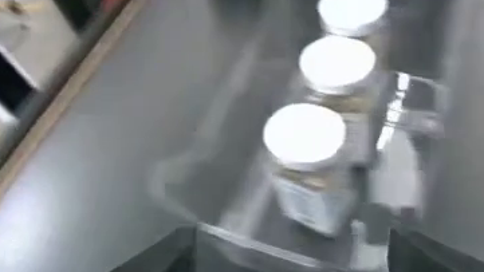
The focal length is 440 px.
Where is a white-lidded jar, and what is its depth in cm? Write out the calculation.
Pixel: (306, 129)
Opposite edges: (271, 176), (348, 164)
Size in pixels = sqrt((348 - 271)^2 + (176 - 164)^2) = 78 px
Real size: about 5.2 cm
Distance = focal length * real size / size in pixels = 440 * 5.2 / 78 = 29.3 cm
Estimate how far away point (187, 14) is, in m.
0.56
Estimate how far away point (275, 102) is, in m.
0.43
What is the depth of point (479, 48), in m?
0.42
